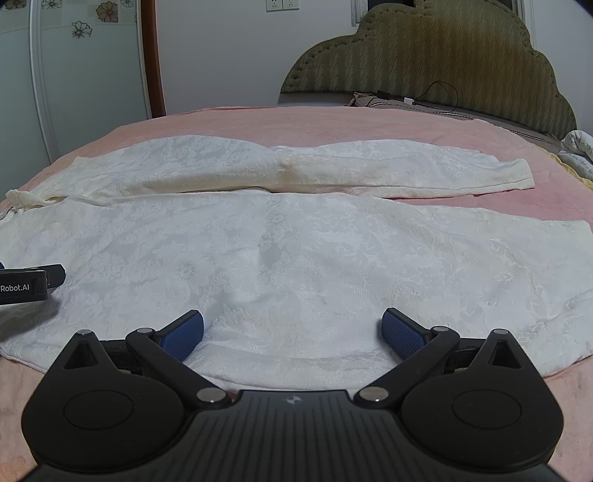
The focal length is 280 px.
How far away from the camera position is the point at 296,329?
14.2 cm

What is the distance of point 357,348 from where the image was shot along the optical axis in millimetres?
132

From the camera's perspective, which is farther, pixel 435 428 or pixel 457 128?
pixel 457 128

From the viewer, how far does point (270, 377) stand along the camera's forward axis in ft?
0.378

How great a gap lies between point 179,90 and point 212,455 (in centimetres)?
186.5

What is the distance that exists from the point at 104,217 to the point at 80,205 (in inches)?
2.56

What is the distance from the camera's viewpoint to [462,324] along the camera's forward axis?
13.8 centimetres

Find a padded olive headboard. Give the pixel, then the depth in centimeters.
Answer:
(444, 55), 106.3 centimeters

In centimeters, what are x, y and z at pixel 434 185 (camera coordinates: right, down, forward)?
(15.2, -7.6, 27.8)

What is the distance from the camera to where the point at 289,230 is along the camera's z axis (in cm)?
21.1

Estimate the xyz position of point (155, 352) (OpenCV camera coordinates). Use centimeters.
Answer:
(-4.5, 3.1, 7.5)

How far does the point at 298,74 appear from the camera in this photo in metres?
1.280

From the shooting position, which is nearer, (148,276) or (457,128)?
(148,276)

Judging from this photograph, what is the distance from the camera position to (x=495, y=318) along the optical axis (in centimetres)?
13.7

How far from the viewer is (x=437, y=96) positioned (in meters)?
1.229

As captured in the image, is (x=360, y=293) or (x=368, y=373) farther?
(x=360, y=293)

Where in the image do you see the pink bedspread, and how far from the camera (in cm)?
[333, 122], 57.8 cm

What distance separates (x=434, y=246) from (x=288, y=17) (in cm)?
157.3

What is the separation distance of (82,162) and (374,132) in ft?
1.971
